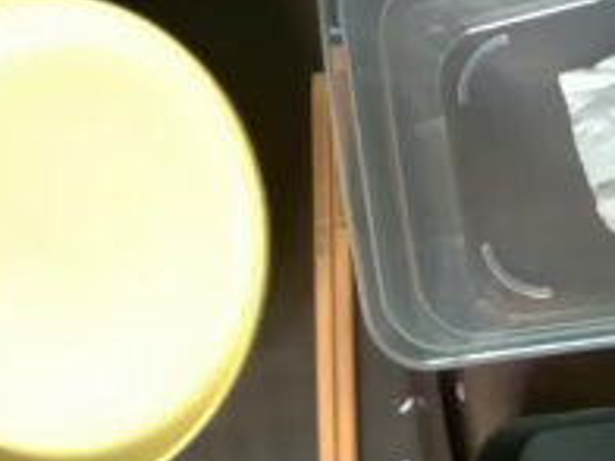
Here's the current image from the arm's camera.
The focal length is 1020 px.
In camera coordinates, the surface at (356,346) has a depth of 399 mm.
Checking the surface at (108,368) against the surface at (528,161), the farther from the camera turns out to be the surface at (108,368).
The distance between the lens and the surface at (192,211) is 421 mm.
